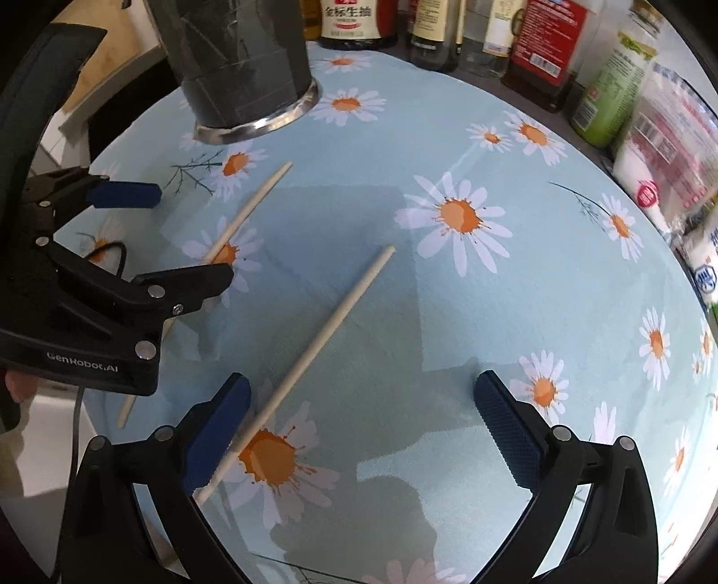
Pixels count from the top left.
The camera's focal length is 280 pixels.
Can you tell if pixel (348, 422) is more than 6cm away from the camera? Write 1 for yes and 0 for no.
1
Can you tell if pixel (137, 275) is more than 13cm away from the camera? Write 1 for yes and 0 for no.
0
Can you tell if pixel (510, 288) is more than 30cm away from the camera? Write 1 for yes and 0 for no.
0
Can you tell if pixel (412, 64) is more than 40cm away from the camera? Write 1 for yes and 0 for no.
0
